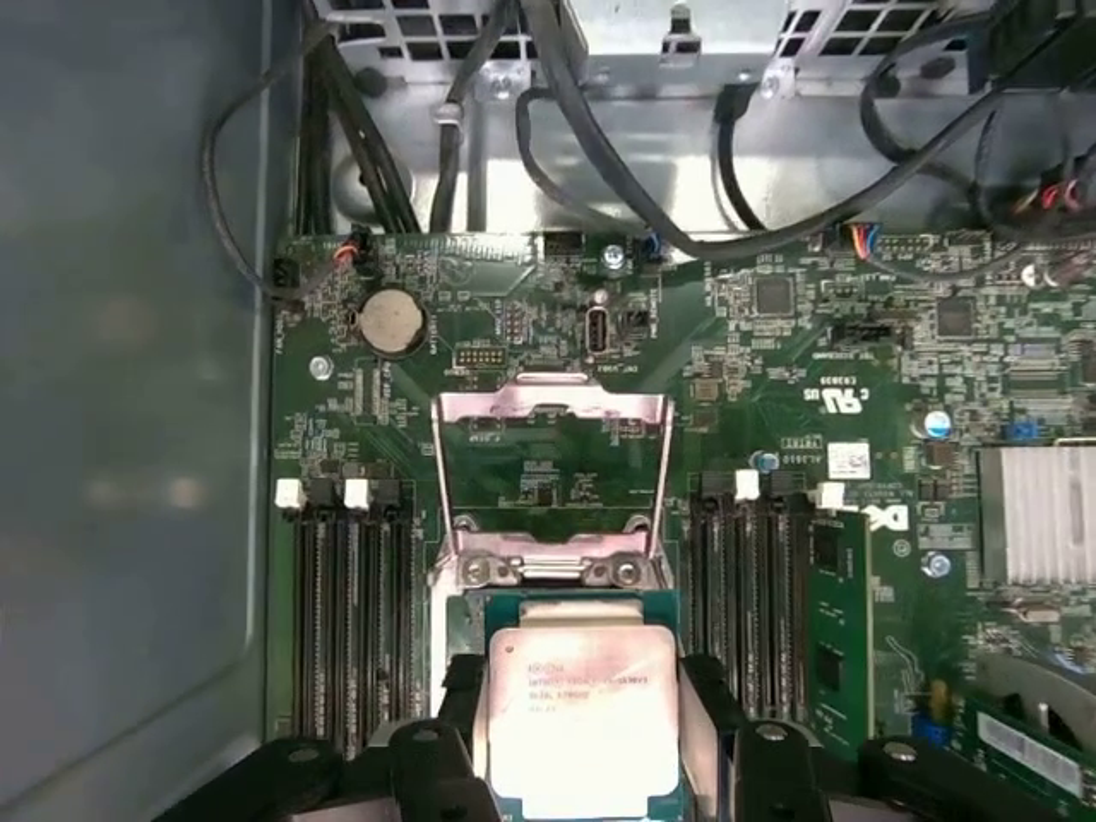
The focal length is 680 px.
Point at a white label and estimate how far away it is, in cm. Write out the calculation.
Position in the image: (846, 458)
Opposite edges: (827, 460), (870, 460)
Apparent size = 870 - 827 = 43 px
Physical size ≈ 1.4 cm
Depth = focal length * physical size / apparent size = 680 * 1.4 / 43 = 22.1 cm
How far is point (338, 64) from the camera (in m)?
0.227
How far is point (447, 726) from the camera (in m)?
0.110
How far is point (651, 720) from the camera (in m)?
0.154
